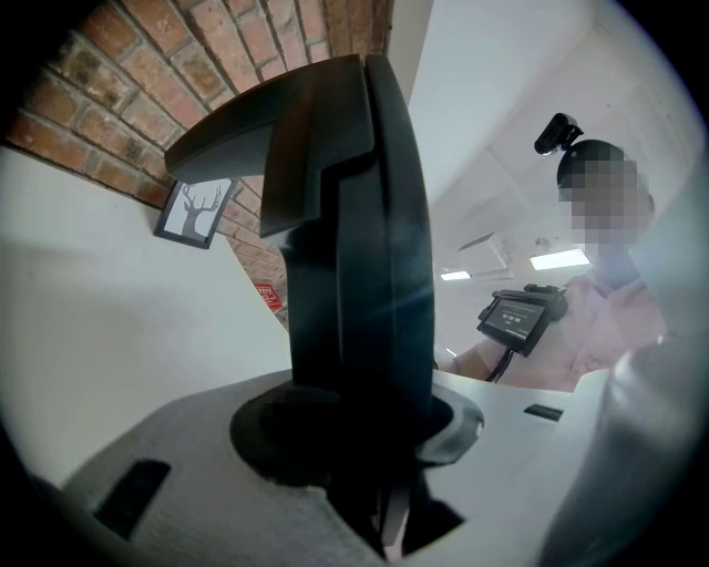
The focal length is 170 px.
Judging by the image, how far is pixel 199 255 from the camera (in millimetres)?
332

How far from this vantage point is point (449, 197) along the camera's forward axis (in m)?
2.236

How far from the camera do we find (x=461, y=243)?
2676 millimetres

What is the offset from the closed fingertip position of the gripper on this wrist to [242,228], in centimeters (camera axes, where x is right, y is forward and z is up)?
(-40.8, 41.4, 25.3)

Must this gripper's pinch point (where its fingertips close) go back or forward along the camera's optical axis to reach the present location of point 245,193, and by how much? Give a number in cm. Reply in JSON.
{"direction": "forward", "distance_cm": 30.6}

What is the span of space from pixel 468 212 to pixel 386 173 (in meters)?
2.926

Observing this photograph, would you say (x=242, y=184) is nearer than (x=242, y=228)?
Yes

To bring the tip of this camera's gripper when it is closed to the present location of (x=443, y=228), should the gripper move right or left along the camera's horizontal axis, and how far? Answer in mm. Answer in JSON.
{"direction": "right", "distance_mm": 1677}

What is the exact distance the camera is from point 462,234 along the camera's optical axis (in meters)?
2.533

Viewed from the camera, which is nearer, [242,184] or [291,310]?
[291,310]

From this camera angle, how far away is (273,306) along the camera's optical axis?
95.0cm

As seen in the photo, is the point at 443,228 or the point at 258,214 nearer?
the point at 258,214

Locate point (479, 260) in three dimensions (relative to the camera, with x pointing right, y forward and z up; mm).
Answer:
(2071, 2354, 377)

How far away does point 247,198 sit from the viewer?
43.9cm

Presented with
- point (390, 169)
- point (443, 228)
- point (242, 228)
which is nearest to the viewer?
point (390, 169)

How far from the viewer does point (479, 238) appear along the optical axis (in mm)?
2253

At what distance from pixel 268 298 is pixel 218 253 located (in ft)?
1.924

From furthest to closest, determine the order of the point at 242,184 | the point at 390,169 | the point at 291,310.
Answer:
1. the point at 242,184
2. the point at 291,310
3. the point at 390,169

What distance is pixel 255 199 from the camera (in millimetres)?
467

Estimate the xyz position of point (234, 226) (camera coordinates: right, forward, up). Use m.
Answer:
(-0.407, 0.489, 0.197)

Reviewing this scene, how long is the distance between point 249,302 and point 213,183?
1.052 ft

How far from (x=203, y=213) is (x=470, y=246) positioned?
305.5 cm

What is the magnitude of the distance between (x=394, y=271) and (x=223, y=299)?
442 millimetres

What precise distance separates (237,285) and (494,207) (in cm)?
278.6

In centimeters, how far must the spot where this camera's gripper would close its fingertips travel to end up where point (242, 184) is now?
53.8

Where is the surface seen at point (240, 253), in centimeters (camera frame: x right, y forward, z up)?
(-47.7, 63.1, 13.1)

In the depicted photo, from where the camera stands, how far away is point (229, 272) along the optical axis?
413 millimetres
